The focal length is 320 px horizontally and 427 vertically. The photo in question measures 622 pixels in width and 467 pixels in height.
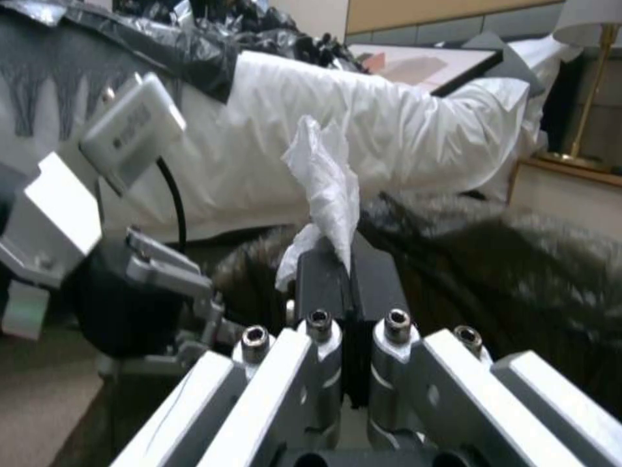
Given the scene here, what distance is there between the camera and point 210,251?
0.75 m

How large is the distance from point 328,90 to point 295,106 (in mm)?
111

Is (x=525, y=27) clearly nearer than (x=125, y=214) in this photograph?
No

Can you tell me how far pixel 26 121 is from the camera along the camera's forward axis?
483mm

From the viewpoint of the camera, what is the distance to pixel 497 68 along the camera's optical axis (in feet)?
3.38

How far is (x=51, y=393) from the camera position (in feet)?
1.76

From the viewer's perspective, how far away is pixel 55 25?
484mm

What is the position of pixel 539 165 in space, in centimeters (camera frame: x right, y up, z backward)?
(77.4, 17.4, -106.4)

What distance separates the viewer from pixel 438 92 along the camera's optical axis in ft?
3.30

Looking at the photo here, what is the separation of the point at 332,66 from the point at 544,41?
31.70 inches

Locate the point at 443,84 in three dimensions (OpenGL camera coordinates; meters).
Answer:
(0.422, 0.356, -1.004)

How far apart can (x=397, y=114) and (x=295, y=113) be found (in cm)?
31.2

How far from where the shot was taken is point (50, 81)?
19.24 inches

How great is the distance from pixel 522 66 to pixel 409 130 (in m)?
0.56

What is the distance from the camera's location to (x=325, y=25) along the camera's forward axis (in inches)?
99.22

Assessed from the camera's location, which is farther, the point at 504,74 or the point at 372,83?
the point at 504,74

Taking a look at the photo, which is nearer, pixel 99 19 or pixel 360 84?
pixel 99 19

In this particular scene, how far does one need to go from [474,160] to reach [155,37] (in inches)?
34.33

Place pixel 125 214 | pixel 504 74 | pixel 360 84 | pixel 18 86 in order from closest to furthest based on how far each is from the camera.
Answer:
pixel 18 86 → pixel 125 214 → pixel 360 84 → pixel 504 74

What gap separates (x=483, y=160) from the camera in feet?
3.15

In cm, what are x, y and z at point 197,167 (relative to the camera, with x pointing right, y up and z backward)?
(-22.4, 9.8, -62.4)

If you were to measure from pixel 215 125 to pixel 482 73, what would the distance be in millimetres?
885

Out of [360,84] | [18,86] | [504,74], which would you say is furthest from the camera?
[504,74]
